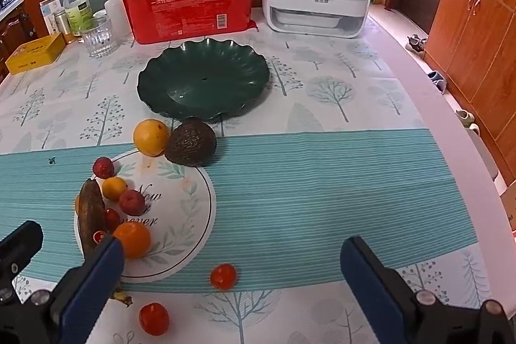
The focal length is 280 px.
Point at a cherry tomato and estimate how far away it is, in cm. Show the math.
Position in the image: (223, 275)
Edge pixels: (214, 267), (234, 287)
Size in pixels = sqrt((234 - 214)**2 + (287 - 267)**2) = 28 px
True size ~ 3.0 cm
Depth = focal length * true size / size in pixels = 280 * 3.0 / 28 = 30.0 cm
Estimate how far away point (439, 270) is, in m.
0.274
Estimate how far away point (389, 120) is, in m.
0.437
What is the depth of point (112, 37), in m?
0.596
